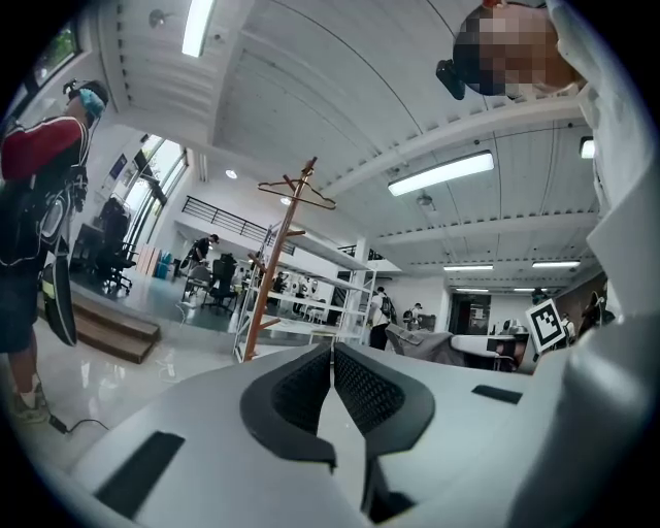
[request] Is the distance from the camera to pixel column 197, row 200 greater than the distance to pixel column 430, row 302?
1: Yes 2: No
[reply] 1
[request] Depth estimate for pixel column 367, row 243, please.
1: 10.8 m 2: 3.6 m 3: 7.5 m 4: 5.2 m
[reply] 2
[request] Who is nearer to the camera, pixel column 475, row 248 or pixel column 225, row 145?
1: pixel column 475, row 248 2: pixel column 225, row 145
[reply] 2
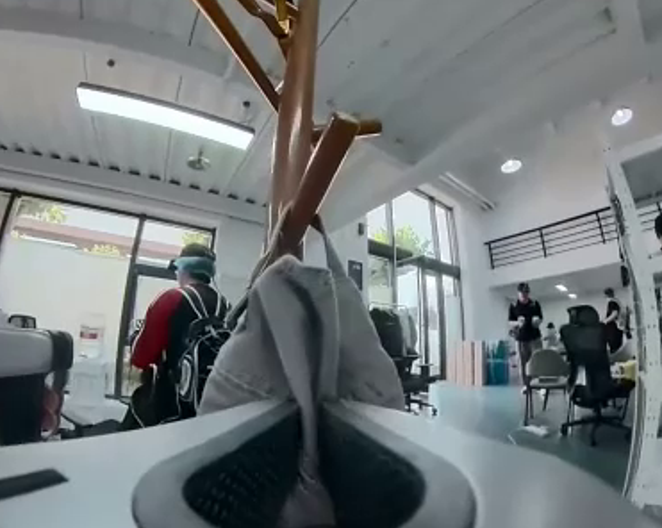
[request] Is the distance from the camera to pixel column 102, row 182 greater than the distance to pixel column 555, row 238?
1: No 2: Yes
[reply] 1
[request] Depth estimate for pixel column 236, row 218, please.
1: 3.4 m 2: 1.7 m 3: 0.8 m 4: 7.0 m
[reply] 1
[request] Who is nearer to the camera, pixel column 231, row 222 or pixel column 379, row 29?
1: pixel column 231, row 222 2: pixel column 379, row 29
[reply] 2
